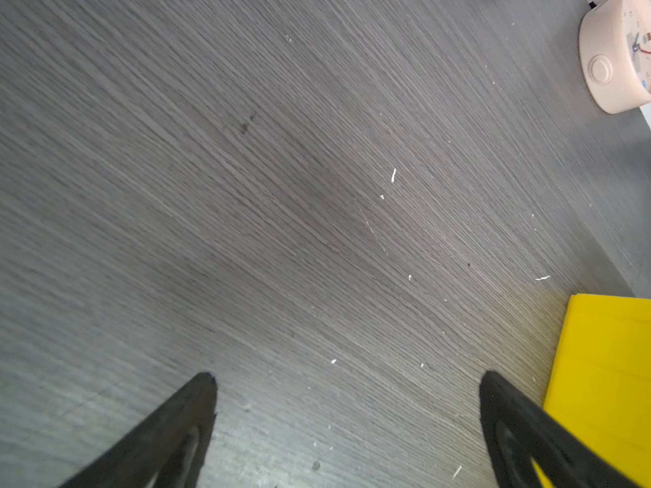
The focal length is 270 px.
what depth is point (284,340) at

It's roughly 15.3cm from the lens.

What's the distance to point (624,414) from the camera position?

Depth: 19.6cm.

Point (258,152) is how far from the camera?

15.3cm.

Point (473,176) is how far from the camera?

I'd say 22.3cm.

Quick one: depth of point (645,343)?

Roughly 20.6cm.

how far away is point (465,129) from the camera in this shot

22.2cm or so.

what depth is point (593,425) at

It's about 20.8cm away.

